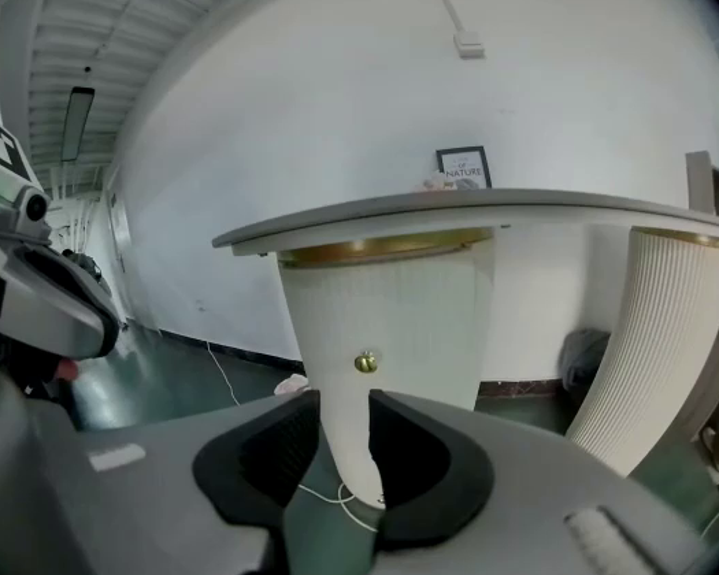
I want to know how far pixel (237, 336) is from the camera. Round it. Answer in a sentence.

The z-distance from the camera to pixel (237, 336) is 123 centimetres.

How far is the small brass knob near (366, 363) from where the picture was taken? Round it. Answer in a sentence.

The z-distance from the camera to the small brass knob near (366, 363) is 23 centimetres.

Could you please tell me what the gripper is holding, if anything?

The gripper isn't holding anything; its black fingers are open and empty.

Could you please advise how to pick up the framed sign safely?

Grip it gently by the edges of its frame and lift it slowly, taking care not to press on its front or knock the items beside it.

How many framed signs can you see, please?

One framed sign.

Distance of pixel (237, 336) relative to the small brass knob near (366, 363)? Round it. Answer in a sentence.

The small brass knob near (366, 363) and pixel (237, 336) are 131 centimetres apart.

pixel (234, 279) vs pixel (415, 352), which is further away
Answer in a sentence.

Comparing pixel (234, 279) with pixel (415, 352), the object at greater depth is pixel (234, 279).

